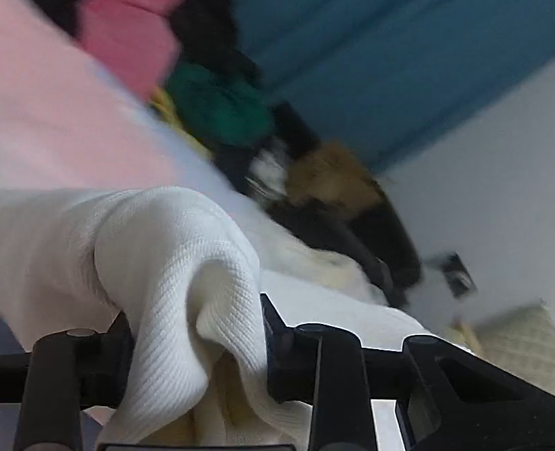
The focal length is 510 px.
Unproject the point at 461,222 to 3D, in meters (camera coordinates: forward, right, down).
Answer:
(2.031, 0.768, -0.003)

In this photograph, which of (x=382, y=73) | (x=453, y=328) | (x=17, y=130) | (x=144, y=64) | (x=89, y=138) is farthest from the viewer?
(x=382, y=73)

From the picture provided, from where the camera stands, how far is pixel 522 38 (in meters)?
2.027

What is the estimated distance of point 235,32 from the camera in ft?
5.138

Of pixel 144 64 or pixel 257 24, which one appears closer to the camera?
pixel 144 64

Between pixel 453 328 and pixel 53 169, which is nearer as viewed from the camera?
pixel 53 169

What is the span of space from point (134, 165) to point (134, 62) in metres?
0.748

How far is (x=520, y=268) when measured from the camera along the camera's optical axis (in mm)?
1766

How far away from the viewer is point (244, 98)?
4.861ft

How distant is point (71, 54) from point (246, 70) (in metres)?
1.016

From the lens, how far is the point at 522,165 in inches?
77.67

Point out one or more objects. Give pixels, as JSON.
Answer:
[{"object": "white knit garment", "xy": [166, 257]}]

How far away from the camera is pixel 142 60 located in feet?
4.152

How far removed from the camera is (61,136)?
0.504 meters

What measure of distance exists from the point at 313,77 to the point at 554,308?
1.274m

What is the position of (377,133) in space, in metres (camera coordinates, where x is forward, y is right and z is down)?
(2.264, 0.461, -0.408)

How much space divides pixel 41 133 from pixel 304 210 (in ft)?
3.522

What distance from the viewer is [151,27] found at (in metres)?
1.328
